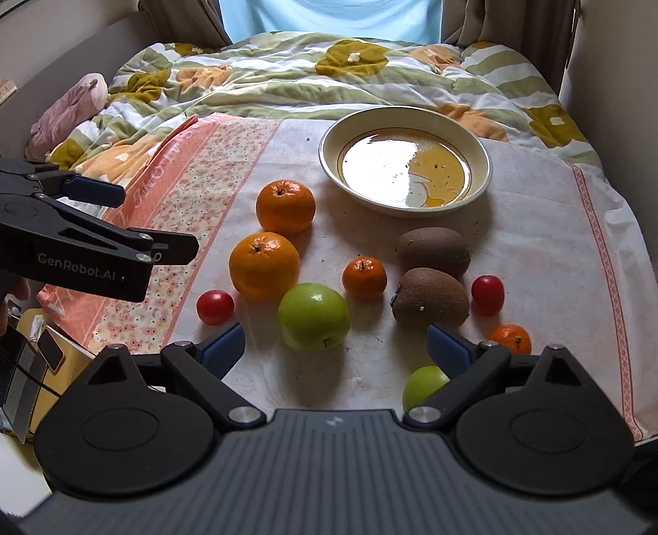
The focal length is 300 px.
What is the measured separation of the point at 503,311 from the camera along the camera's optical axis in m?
0.245

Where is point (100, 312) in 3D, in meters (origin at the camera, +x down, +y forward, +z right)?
(0.068, 0.270, -0.264)

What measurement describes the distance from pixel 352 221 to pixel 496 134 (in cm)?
58.0

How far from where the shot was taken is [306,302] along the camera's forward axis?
217 mm

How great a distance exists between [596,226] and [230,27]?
1.827m

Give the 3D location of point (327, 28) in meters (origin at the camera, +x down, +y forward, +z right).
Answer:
(-1.148, 1.266, -0.027)

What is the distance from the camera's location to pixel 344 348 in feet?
0.788

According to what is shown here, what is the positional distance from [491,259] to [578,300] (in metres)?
0.112

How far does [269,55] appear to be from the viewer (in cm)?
103.7

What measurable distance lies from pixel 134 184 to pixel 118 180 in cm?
49.7

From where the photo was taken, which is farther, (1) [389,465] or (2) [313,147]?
(2) [313,147]

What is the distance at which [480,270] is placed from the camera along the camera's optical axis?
27.1 cm

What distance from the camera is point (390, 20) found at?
117.6 centimetres

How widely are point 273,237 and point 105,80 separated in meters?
1.400

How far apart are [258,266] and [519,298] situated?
0.237m

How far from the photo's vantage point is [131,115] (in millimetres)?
834

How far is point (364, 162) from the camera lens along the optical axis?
1.173ft

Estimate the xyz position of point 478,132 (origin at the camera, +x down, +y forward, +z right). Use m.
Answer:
(-0.298, 0.659, 0.360)

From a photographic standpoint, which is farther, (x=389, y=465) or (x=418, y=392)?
(x=418, y=392)

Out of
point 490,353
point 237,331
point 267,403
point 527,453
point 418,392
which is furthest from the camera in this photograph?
point 267,403

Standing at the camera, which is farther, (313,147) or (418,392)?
(313,147)

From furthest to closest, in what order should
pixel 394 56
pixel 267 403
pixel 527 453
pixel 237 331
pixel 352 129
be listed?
pixel 394 56, pixel 352 129, pixel 267 403, pixel 237 331, pixel 527 453

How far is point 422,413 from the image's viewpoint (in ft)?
0.188
